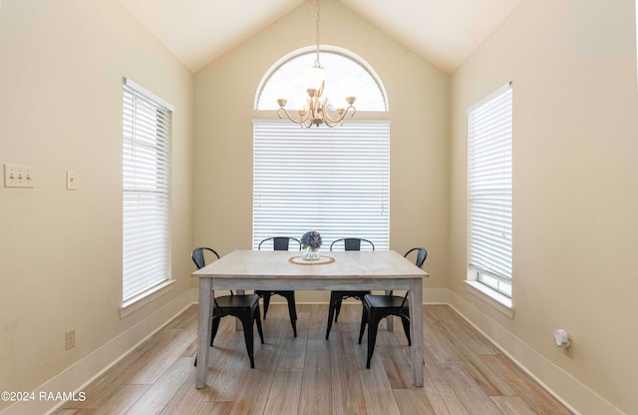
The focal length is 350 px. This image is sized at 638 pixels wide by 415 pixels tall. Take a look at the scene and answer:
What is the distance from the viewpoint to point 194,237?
4.25 meters

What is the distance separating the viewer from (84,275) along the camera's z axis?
2367 millimetres

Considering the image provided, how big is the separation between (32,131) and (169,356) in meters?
1.87

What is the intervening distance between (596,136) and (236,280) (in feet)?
7.67

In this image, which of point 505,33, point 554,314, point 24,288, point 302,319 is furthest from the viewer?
point 302,319

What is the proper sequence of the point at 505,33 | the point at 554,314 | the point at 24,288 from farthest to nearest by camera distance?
the point at 505,33 → the point at 554,314 → the point at 24,288

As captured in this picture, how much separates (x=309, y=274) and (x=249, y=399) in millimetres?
854

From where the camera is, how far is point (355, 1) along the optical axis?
13.0 feet

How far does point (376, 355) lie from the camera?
2799mm

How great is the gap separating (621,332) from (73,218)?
3238 mm

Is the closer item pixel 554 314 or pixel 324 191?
pixel 554 314

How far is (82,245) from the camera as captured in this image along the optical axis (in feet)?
7.71

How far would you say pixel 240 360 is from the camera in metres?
2.71

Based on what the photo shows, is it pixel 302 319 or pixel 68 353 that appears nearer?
pixel 68 353

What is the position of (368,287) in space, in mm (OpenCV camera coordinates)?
(345, 562, 2428)

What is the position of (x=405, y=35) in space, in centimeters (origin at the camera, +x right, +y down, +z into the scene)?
(99, -198, 399)

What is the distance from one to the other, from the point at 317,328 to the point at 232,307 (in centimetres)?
112

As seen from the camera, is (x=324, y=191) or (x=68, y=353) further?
(x=324, y=191)

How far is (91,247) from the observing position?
244 centimetres

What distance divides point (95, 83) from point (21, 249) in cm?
125

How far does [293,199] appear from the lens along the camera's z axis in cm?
432

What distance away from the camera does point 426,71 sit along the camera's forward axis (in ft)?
13.9

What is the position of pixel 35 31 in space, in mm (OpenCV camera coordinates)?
(-1596, -990, 1951)
